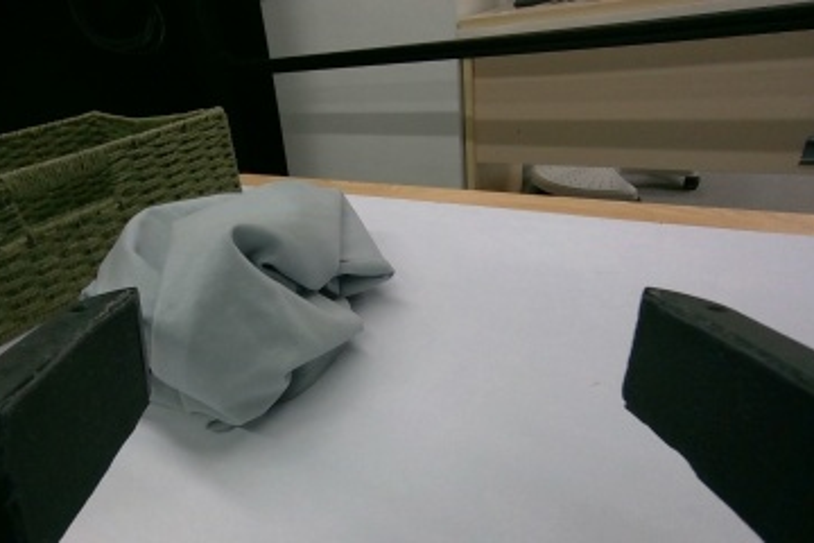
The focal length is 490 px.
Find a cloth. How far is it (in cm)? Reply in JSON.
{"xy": [247, 263], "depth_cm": 25.0}
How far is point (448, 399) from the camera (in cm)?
26.3
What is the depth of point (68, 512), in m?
0.071
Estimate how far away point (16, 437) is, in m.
0.060
